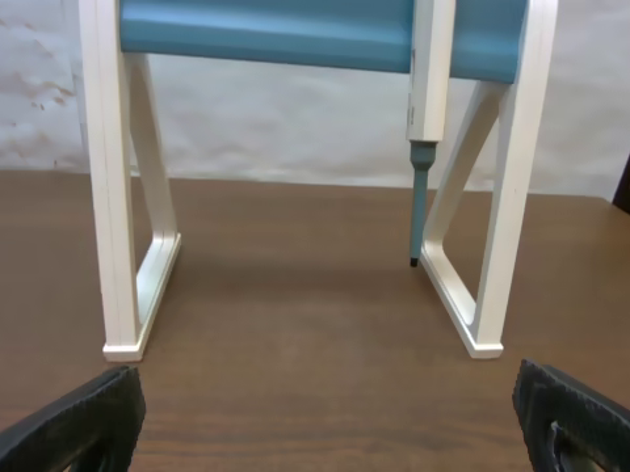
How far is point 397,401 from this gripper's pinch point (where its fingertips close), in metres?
0.232

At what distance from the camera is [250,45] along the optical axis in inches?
10.76

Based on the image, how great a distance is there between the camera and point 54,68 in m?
0.540

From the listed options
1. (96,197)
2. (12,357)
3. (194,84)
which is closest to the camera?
(96,197)

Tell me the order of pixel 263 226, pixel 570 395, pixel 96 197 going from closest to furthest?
1. pixel 570 395
2. pixel 96 197
3. pixel 263 226

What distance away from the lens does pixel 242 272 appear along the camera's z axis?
43.1cm

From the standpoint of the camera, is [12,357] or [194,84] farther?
[194,84]

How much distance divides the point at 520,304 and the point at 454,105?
314 millimetres

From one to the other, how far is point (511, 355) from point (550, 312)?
0.089 metres

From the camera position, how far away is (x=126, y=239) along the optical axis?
0.297m

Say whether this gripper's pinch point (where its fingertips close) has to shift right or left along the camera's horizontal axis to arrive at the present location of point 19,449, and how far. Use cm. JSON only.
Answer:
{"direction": "left", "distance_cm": 4.7}

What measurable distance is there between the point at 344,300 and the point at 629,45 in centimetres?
56.1

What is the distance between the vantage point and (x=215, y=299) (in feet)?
1.286

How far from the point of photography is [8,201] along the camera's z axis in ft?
1.702

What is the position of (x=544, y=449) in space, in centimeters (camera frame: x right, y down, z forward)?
(4.9, 4.5, 8.8)

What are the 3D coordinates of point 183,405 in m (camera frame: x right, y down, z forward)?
(-0.089, 0.115, 0.293)

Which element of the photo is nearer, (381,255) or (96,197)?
(96,197)

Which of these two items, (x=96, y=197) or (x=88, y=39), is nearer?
(x=88, y=39)

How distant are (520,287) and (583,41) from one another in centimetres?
38.7

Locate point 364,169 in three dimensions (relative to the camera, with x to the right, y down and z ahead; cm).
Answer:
(7.3, -9.7, 63.2)

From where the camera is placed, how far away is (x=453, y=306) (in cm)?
38.5

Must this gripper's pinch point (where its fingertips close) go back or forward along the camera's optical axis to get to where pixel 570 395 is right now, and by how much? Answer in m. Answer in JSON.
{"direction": "back", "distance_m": 0.017}

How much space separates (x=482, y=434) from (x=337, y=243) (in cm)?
25.7

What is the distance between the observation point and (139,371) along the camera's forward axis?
12.44 inches

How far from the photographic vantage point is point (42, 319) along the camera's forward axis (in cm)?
35.4

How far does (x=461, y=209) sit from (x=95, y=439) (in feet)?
1.877

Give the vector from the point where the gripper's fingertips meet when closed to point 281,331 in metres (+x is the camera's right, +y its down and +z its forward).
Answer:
(-0.032, 0.049, 0.263)
